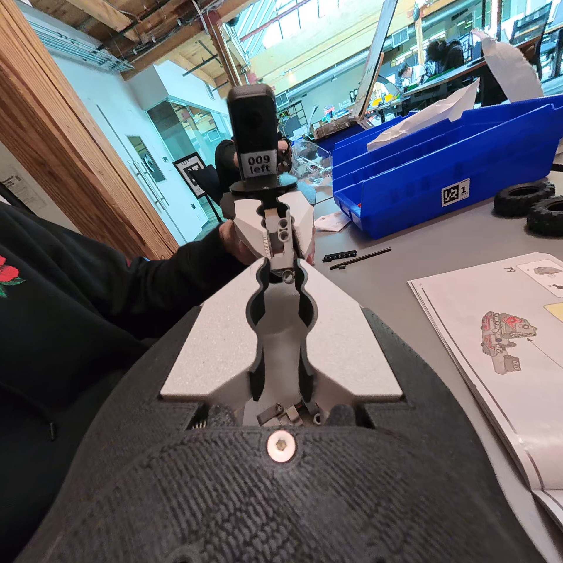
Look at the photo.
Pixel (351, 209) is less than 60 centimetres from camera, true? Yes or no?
Yes.

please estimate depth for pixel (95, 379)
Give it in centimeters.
25.6 centimetres.

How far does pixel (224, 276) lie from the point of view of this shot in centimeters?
35.5 centimetres.

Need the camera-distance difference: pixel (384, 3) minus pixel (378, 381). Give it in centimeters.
95.0 centimetres.

